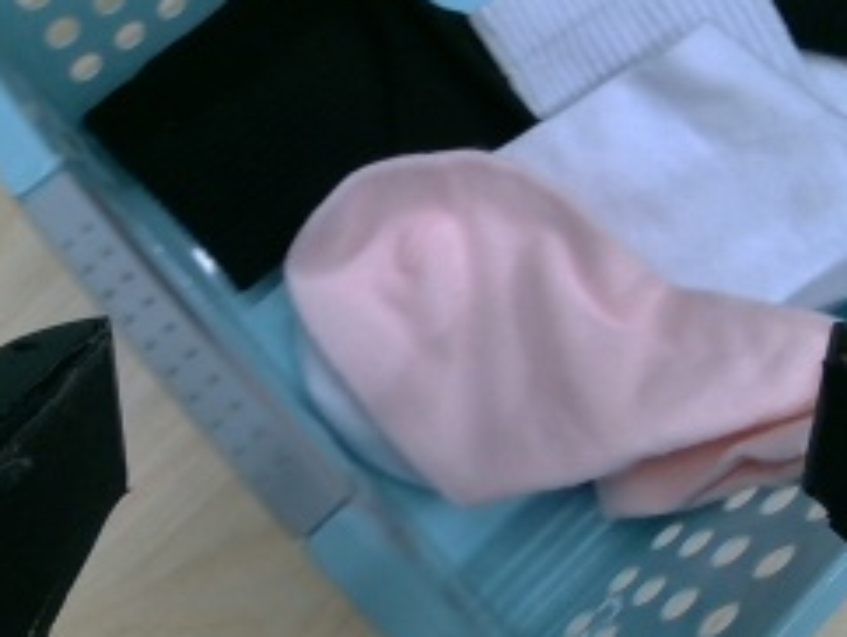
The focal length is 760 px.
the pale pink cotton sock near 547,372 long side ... 12 cm
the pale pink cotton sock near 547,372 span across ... 7 cm
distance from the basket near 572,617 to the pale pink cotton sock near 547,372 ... 6 cm
